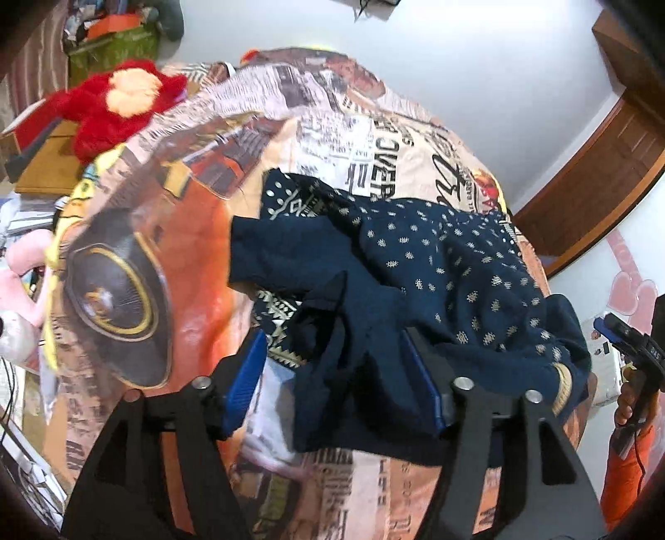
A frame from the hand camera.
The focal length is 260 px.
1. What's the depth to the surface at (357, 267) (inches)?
Approx. 10.2 in.
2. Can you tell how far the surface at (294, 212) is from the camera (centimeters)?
Approx. 30.8 cm.
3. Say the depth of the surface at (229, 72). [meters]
Approx. 0.645 m.
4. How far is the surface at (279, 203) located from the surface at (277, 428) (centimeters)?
Approx. 24.6 cm.
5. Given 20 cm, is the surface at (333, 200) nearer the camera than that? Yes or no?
No.
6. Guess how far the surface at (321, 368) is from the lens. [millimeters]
Approx. 181 mm.
